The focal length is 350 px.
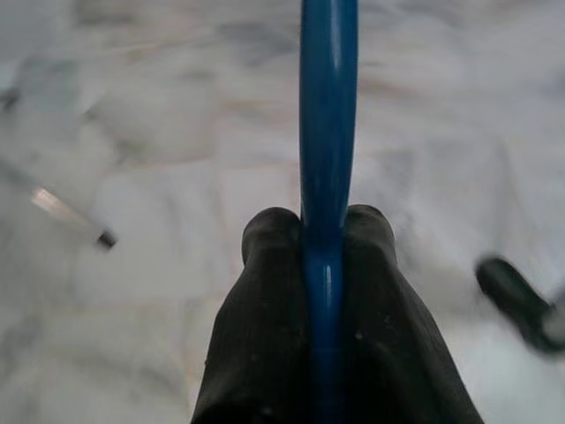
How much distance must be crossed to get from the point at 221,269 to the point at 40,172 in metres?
0.515

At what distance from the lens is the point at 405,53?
80.3 centimetres

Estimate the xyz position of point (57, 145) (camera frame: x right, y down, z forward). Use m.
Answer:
(-0.543, -0.168, 0.845)

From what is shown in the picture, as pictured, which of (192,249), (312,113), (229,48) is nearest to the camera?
(312,113)

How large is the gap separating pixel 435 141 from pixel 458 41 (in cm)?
26.3

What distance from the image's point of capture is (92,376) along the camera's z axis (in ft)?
2.467

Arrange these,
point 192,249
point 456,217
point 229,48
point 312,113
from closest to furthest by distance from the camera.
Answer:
point 312,113, point 456,217, point 192,249, point 229,48

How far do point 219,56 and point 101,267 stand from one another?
0.553 metres

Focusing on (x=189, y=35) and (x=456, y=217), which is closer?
(x=456, y=217)

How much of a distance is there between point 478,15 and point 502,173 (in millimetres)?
400

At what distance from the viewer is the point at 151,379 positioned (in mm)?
711

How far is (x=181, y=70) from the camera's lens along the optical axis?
2.752 ft

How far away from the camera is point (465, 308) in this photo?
627 mm

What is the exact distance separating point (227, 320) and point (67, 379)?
0.900m

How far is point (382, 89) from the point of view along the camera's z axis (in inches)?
31.00

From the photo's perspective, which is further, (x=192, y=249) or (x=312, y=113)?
(x=192, y=249)

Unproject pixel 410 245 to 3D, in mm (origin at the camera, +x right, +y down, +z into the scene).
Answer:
(240, 57, 666)

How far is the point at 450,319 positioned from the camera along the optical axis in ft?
2.055

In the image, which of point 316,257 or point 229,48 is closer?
point 316,257

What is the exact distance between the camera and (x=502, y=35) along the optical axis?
805 millimetres

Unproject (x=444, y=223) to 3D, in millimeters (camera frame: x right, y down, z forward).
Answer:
(306, 17, 668)

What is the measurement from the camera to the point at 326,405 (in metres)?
0.065

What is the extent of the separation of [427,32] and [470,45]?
10.0 cm
